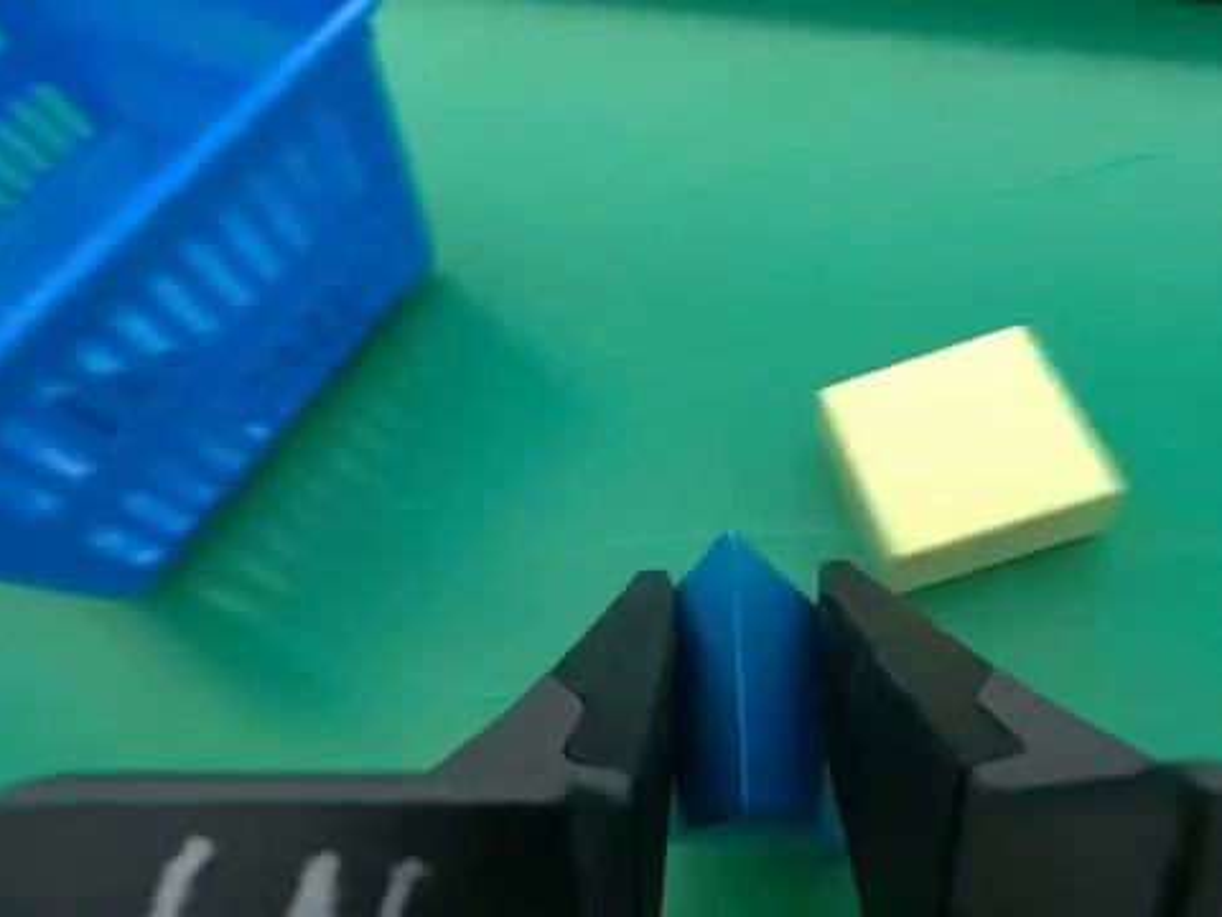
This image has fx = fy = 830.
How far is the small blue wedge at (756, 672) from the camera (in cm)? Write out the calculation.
True size ≈ 2.8 cm
Edges: (754, 548), (760, 825)
Size in pixels = √((760 − 754)² + (825 − 548)²) = 277 px
Distance = focal length × true size ÷ size in pixels = 830 × 2.8 ÷ 277 = 8.4 cm
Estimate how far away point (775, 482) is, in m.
0.144
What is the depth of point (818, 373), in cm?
15.0
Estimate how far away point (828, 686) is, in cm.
8.8
